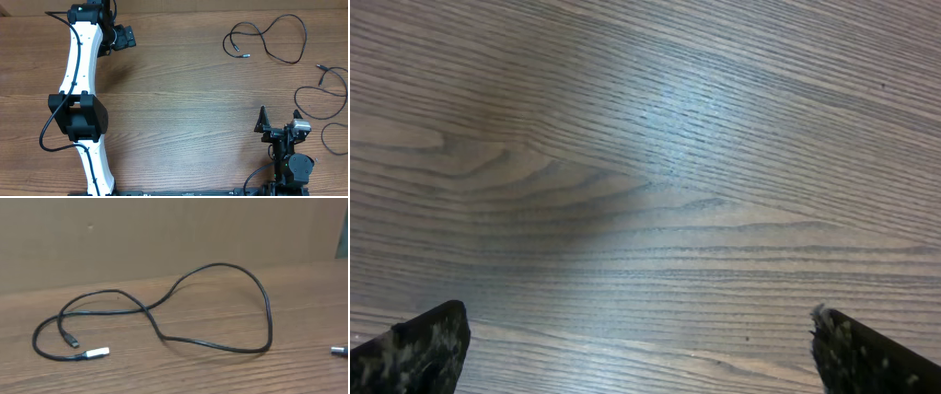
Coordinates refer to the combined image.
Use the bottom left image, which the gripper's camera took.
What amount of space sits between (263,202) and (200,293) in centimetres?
20.7

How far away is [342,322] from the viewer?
0.493 m

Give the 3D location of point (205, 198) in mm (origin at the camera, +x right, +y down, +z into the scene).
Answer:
(51, -169, 604)

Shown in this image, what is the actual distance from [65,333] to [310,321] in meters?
0.338

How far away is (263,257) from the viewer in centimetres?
67.7

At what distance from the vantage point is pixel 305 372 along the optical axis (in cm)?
39.6

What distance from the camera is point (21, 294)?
57.9 cm

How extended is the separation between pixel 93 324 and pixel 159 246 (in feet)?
0.682

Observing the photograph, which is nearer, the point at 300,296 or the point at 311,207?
the point at 300,296

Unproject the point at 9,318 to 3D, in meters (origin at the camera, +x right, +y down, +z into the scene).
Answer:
(-0.260, 0.037, 0.505)

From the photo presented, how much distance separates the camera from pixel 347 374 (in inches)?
15.50

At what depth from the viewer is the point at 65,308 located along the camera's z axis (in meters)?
0.528

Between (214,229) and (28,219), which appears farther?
(214,229)

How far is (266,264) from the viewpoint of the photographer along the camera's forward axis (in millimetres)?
685

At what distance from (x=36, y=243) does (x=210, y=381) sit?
382 mm

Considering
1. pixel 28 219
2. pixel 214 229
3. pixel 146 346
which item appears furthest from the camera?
pixel 214 229

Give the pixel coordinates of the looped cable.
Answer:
(157,326)

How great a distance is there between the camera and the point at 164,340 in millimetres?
453
